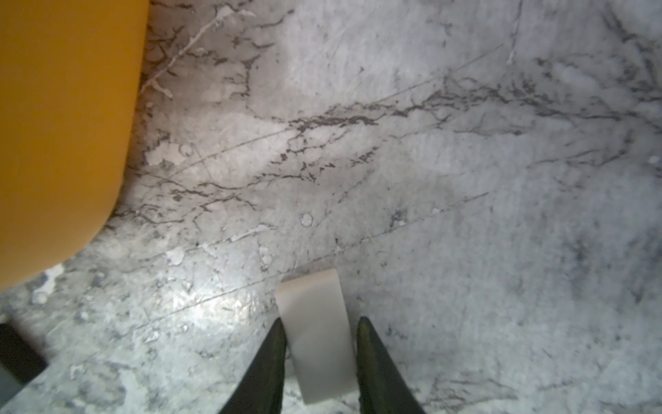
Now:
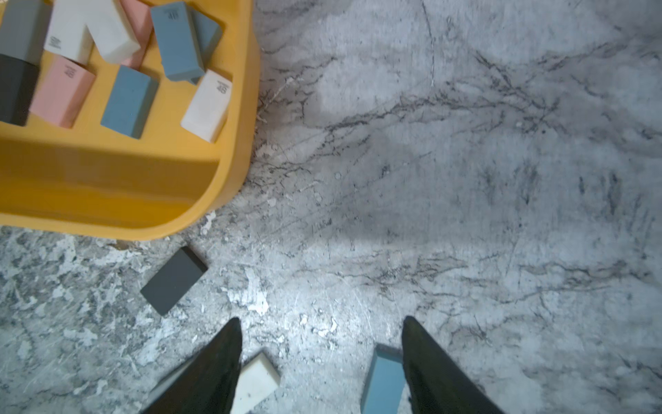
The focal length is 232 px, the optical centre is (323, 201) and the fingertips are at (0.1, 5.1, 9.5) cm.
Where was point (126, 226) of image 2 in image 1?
out of view
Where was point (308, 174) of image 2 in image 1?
[250, 211]
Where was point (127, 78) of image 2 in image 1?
out of view
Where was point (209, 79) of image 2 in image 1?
out of view
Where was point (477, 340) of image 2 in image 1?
out of view
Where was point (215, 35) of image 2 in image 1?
out of view
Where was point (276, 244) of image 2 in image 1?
[180, 332]
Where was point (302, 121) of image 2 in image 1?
[244, 103]
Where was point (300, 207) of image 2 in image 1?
[230, 271]
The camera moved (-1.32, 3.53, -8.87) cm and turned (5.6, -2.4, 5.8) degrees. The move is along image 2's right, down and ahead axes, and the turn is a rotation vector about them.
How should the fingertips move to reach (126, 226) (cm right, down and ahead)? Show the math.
In image 1: out of view, so can't triangulate
Depth by eye ≈ 11.8 cm
Right of the camera = (x − centre x) × depth ÷ focal length = (126 − 323) × 11.8 ÷ 232 = -10.0 cm
Down from the camera = (y − centre y) × depth ÷ focal length = (226 − 201) × 11.8 ÷ 232 = 1.3 cm
Offset = (right, down, depth) − fingertips = (-10.0, 1.3, 11.8) − (0.1, 5.1, 9.5) = (-10.1, -3.8, 2.3) cm
Would closing now pinch that exact spot? no
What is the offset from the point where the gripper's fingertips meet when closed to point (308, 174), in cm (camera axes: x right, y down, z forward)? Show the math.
In image 1: (250, 211)
Lens distortion: small
Corrected for the turn = (250, 211) rotated by (-5.6, 2.4, -5.8) degrees = (262, 240)
Parallax in y = 240 − 174 = 66 px
Pixels from centre = 240 − 201 = 39 px
Depth = (focal length × move down − pixels from centre × move ahead) ÷ parallax = (232 × 3.53 − 39 × (-8.87)) ÷ 66 = (818.96 − (-345.93)) ÷ 66 = 1164.89 ÷ 66 = 17.6 cm
Right of the camera ≈ -1.1 cm
Down from the camera ≈ -1.9 cm
Offset = (right, down, depth) − fingertips = (-1.1, -1.9, 17.6) − (0.1, 5.1, 9.5) = (-1.2, -7.0, 8.1) cm
Would closing now pinch that exact spot? no
